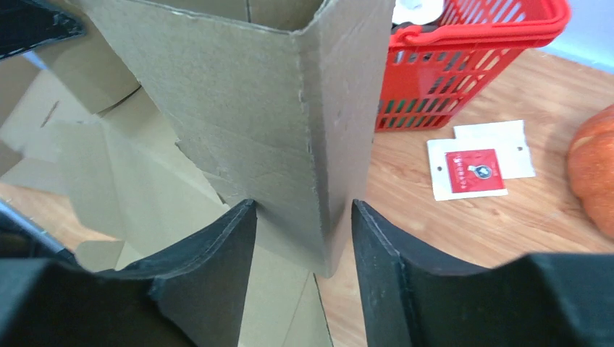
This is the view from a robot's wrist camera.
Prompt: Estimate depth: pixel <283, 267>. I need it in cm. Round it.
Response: 25

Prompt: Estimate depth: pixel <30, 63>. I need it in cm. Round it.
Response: 59

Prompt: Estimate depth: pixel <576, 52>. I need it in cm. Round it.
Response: 56

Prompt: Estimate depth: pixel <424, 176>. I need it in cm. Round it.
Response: 48

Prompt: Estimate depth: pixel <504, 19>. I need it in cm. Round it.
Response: 37

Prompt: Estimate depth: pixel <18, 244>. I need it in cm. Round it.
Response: 45

